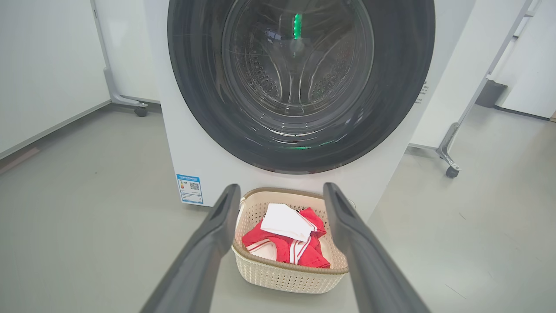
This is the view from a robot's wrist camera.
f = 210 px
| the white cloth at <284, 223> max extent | 5.1in |
